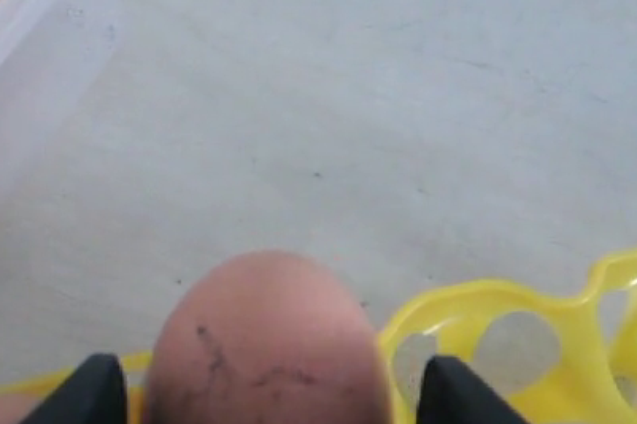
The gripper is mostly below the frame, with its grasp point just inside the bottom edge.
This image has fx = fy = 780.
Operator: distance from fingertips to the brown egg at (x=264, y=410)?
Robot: 2.2 cm
